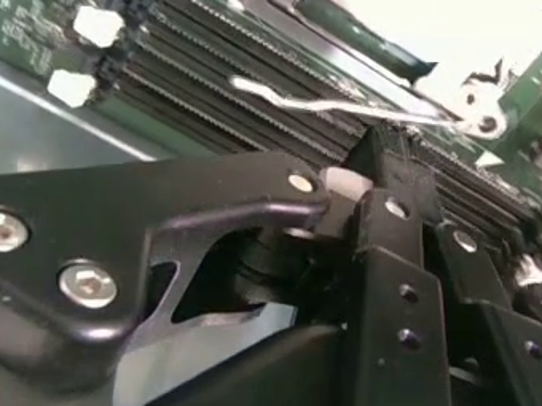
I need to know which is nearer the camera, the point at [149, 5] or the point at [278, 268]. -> The point at [278, 268]
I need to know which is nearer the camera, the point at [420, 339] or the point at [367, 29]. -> The point at [420, 339]
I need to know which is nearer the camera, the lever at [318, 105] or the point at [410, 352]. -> The point at [410, 352]
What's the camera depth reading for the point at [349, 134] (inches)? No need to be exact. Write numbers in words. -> Seven inches
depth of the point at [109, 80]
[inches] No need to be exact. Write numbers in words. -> Seven inches
